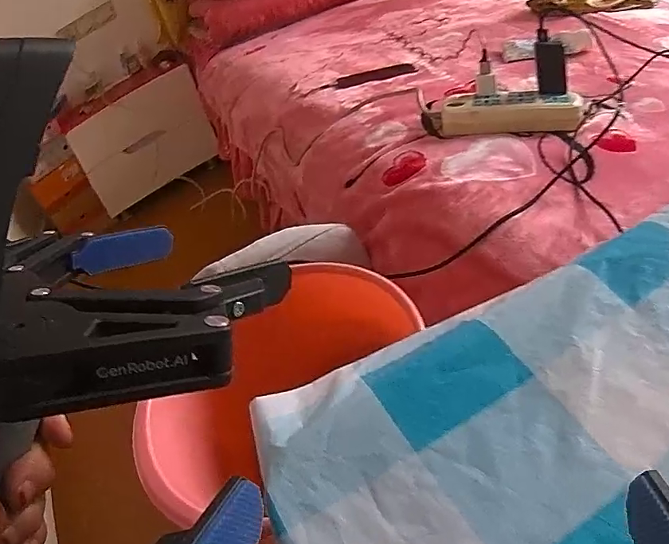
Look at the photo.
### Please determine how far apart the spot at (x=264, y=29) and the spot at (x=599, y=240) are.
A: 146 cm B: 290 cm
A

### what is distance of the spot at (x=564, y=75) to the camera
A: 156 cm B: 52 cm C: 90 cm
B

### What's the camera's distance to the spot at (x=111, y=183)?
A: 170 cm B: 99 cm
A

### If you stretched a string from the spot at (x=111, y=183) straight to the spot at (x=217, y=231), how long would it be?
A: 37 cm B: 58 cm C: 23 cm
B

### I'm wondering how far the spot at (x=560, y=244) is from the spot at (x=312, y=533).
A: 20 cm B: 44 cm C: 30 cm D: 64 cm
C

